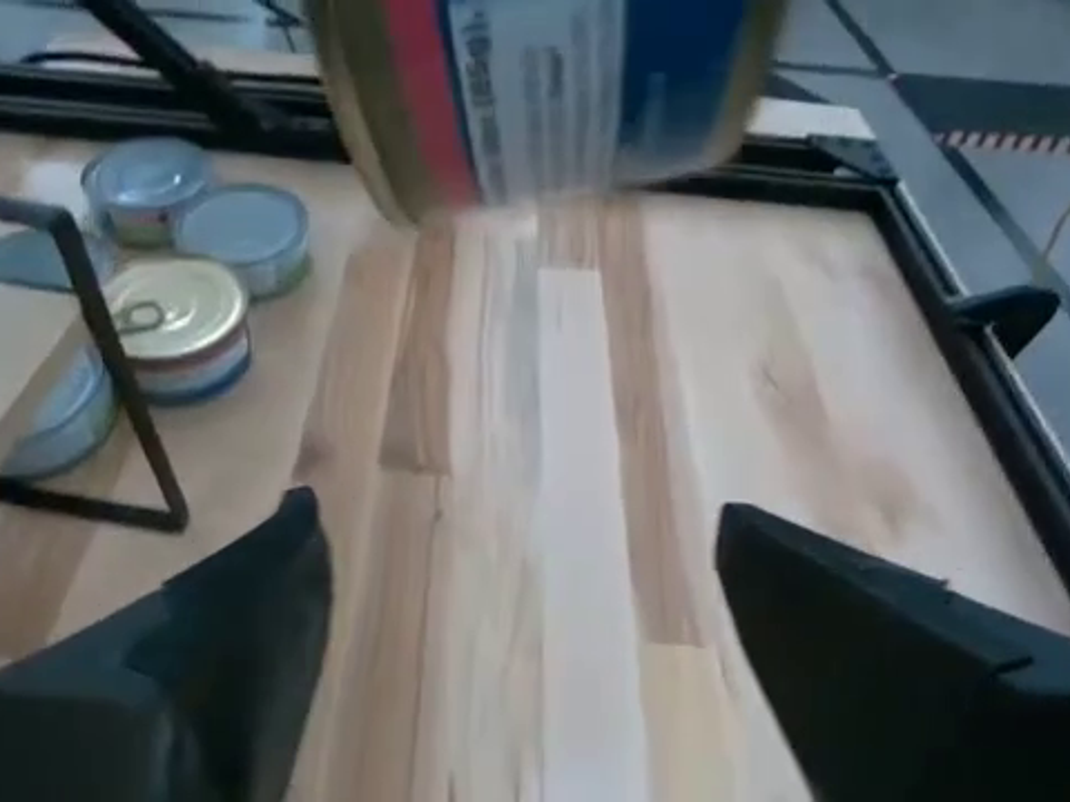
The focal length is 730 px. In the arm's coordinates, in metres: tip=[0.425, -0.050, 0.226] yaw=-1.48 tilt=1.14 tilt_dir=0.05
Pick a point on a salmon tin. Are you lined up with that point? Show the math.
Salmon tin: at (18, 259)
Going straight down, the gripper lands: below the image
Gap right in the image: about -0.250 m
Gap up in the image: about 0.279 m
Image right, in the arm's axes = (cos(yaw), sin(yaw)) = (cos(-1.48), sin(-1.48)) = (0.091, -0.996)
Image up, in the arm's axes = (-sin(yaw), cos(yaw)) = (0.996, 0.091)
Move = gap right * image right + gap up * image up = -0.250 * (0.091, -0.996) + 0.279 * (0.996, 0.091) = (0.255, 0.274) m
New position = tip + move = (0.425, -0.050) + (0.255, 0.274) = (0.680, 0.224) m
Distance to move = sqrt(0.255^2 + 0.274^2) = 0.374 m
Lined up (within 0.02 m)? 0.374 >= 0.02, so no
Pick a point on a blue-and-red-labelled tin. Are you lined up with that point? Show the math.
Blue-and-red-labelled tin: at (493, 99)
Going straight down, the gripper lands: below the image
Gap right in the image: about -0.010 m
Gap up in the image: about 0.056 m
Image right, in the arm's axes = (cos(yaw), sin(yaw)) = (cos(-1.48), sin(-1.48)) = (0.091, -0.996)
Image up, in the arm's axes = (-sin(yaw), cos(yaw)) = (0.996, 0.091)
Move = gap right * image right + gap up * image up = -0.010 * (0.091, -0.996) + 0.056 * (0.996, 0.091) = (0.055, 0.015) m
New position = tip + move = (0.425, -0.050) + (0.055, 0.015) = (0.480, -0.035) m
Distance to move = sqrt(0.055^2 + 0.015^2) = 0.057 m
Lined up (within 0.02 m)? 0.057 >= 0.02, so no
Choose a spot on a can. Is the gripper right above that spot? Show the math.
Can: at (241, 226)
Going straight down, the gripper lands: below the image
Gap right in the image: about -0.139 m
Gap up in the image: about 0.340 m
Image right, in the arm's axes = (cos(yaw), sin(yaw)) = (cos(-1.48), sin(-1.48)) = (0.091, -0.996)
Image up, in the arm's axes = (-sin(yaw), cos(yaw)) = (0.996, 0.091)
Move = gap right * image right + gap up * image up = -0.139 * (0.091, -0.996) + 0.340 * (0.996, 0.091) = (0.326, 0.169) m
New position = tip + move = (0.425, -0.050) + (0.326, 0.169) = (0.751, 0.119) m
Distance to move = sqrt(0.326^2 + 0.169^2) = 0.367 m
Lined up (within 0.02 m)? 0.367 >= 0.02, so no
